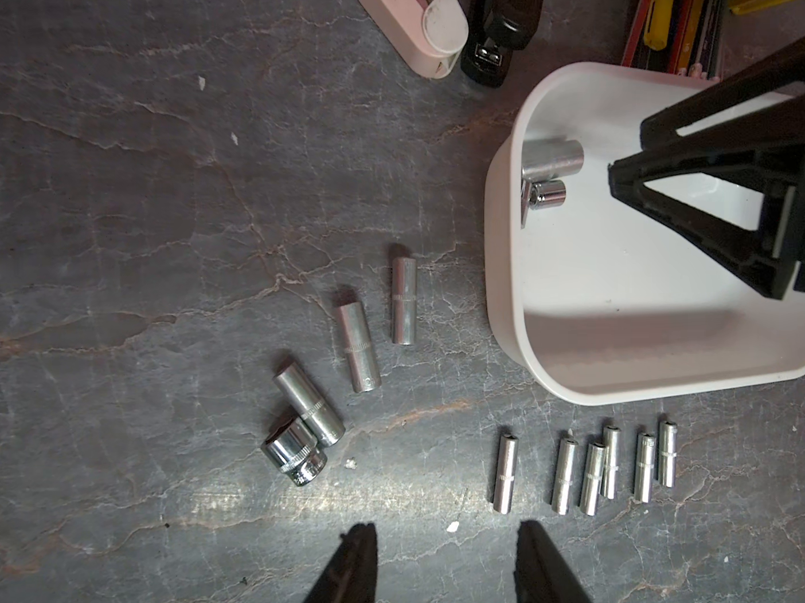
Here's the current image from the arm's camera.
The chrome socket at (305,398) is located 14.1 centimeters from the end effector's fingertips.
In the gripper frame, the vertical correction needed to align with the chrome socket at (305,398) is 4.3 centimeters down.
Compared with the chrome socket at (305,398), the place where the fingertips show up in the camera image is lower.
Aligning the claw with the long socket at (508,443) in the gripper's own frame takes 4.3 centimeters to the right and 9.7 centimeters down.
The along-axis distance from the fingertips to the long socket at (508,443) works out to 13.5 centimeters.
